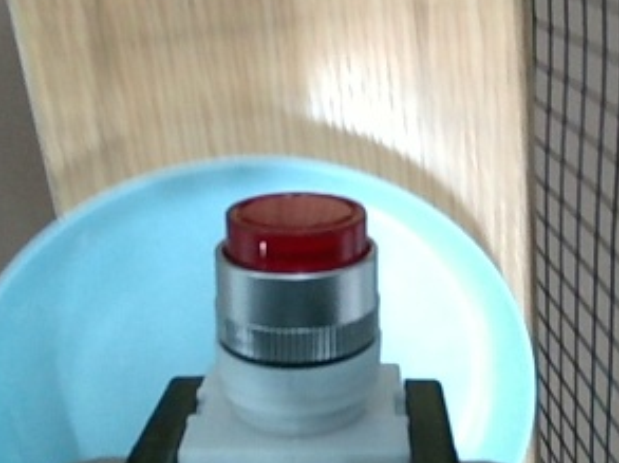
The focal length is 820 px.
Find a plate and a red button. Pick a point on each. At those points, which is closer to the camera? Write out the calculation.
Plate: at (98, 313), depth ≈ 26.5 cm
Red button: at (290, 231), depth ≈ 13.0 cm
Comparison: 13.0 < 26.5
Answer: red button
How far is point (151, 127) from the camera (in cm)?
25.0
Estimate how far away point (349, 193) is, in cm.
25.5
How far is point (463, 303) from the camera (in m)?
0.280
